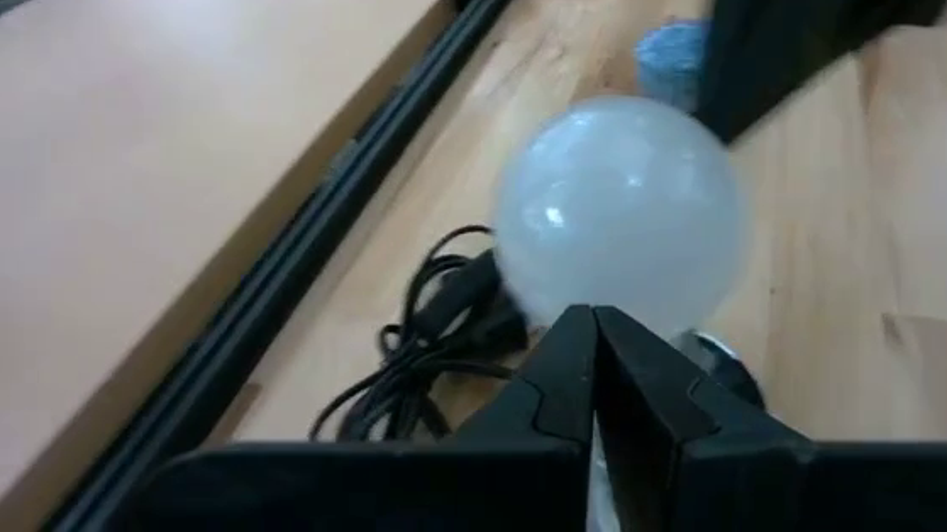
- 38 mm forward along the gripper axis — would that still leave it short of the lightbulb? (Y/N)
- N.
